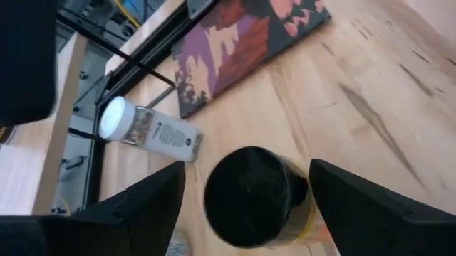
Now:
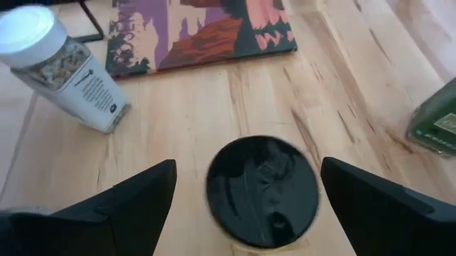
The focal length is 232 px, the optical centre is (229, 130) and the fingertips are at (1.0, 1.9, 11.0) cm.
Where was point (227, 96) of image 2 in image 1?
[273, 96]
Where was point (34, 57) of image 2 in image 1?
[123, 130]
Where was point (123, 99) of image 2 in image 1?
[194, 132]
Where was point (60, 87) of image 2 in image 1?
[144, 143]
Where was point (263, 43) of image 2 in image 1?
[293, 28]
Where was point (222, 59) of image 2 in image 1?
[260, 64]
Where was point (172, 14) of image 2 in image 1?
[213, 43]
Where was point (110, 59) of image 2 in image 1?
[181, 102]
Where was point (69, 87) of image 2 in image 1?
[149, 140]
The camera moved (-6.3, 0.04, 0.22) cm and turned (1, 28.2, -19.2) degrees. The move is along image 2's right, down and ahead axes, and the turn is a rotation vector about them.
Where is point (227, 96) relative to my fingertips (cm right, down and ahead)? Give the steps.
In image 1: (273, 96)
Lens distortion: small
Corrected for the turn = (273, 96) rotated by (-1, -28.2, 19.2) degrees = (167, 97)
Disparity in x = 167 - 227 = -60 px
Pixels from centre = 167 - 229 = -62 px
Depth = (focal length × move right - pixels from centre × move ahead) / disparity = (232 × (-6.3) - (-62) × 0.22) / (-60) = (-1461.6 - (-13.64)) / (-60) = -1447.96 / (-60) = 24.1 cm
Right of the camera = (x - centre x) × depth / focal length = (227 - 229) × 24.1 / 232 = -0.2 cm
Down from the camera = (y - centre y) × depth / focal length = (96 - 130) × 24.1 / 232 = -3.5 cm
Offset = (right, down, depth) - fingertips = (-0.2, -3.5, 24.1) - (1.0, 1.9, 11.0) = (-1.2, -5.4, 13.1) cm
Would closing now pinch that exact spot? no
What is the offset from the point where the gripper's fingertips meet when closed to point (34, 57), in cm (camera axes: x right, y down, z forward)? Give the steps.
In image 1: (123, 130)
Lens distortion: small
Corrected for the turn = (123, 130) rotated by (-1, -28.2, 19.2) degrees = (-63, 58)
Disparity in x = -63 - 34 = -97 px
Pixels from centre = -63 - 229 = -292 px
Depth = (focal length × move right - pixels from centre × move ahead) / disparity = (232 × (-6.3) - (-292) × 0.22) / (-97) = (-1461.6 - (-64.24)) / (-97) = -1397.36 / (-97) = 14.4 cm
Right of the camera ≈ -12.3 cm
Down from the camera ≈ -4.6 cm
Offset = (right, down, depth) - fingertips = (-12.3, -4.6, 14.4) - (1.0, 1.9, 11.0) = (-13.3, -6.5, 3.4) cm
Would closing now pinch that exact spot? no
